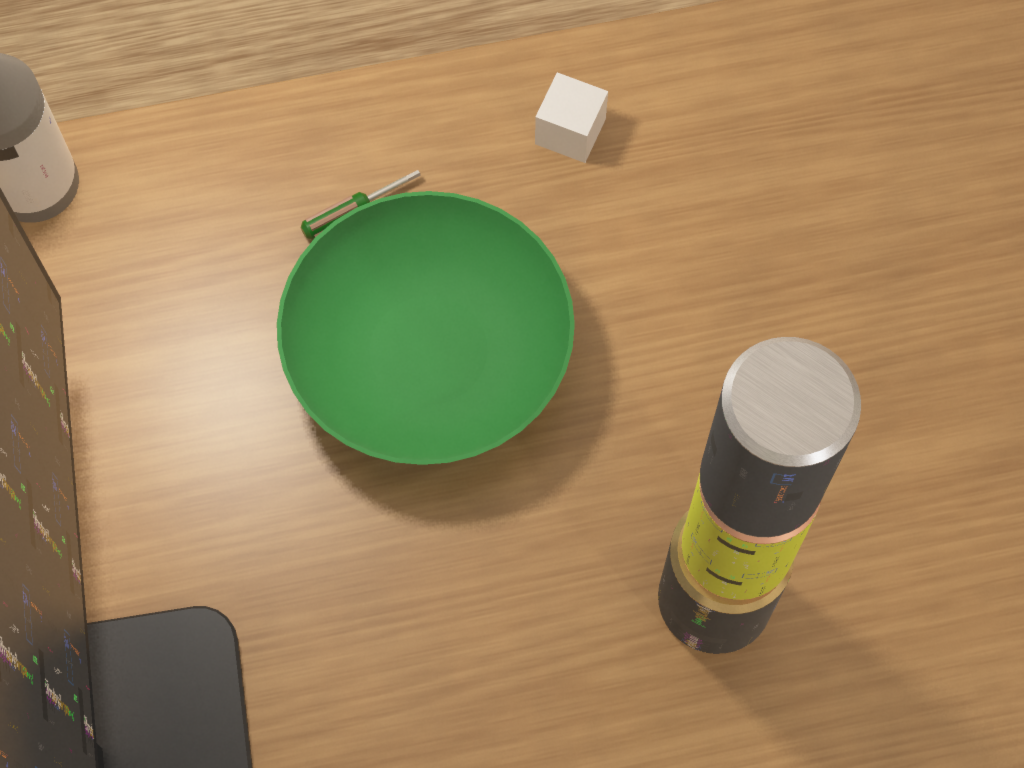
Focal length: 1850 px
| nearer of the cube seen at <571, 117> and the can seen at <778, 435> | can |
| the bowl seen at <425, 327>/point <75, 64> farther from lens | point <75, 64> |
| camera range to the screwdriver seen at <346, 206> (metres) | 1.3 |
| measured depth of point <689, 632> (metres) | 1.2 |
| depth at point <76, 317> (metres) | 1.3 |
| measured depth of point <177, 486> (metres) | 1.2 |
| camera range to point <402, 239> (metres) | 1.3 |
| point <545, 207> observed depth (metres) | 1.3 |
